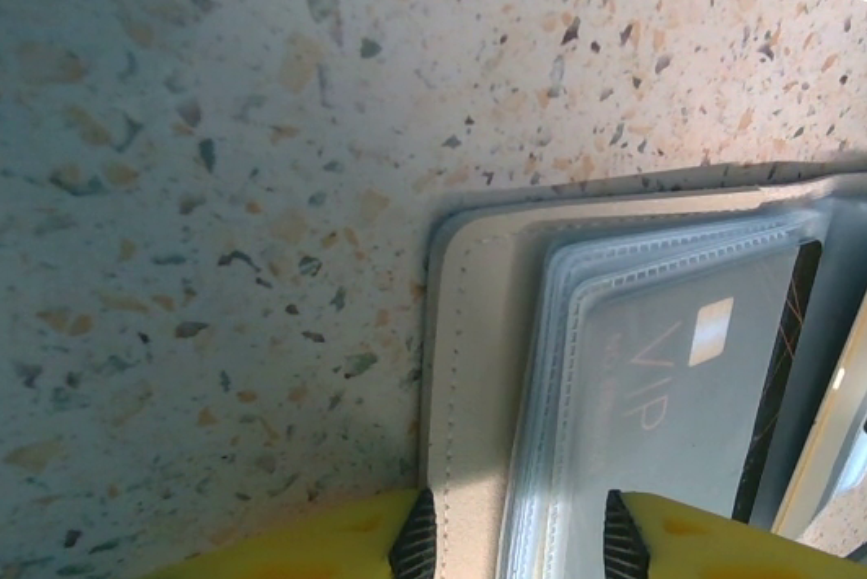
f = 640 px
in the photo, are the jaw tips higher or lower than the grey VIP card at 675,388 lower
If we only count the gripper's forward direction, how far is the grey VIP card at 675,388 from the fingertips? about 17 mm
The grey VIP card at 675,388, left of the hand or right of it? right
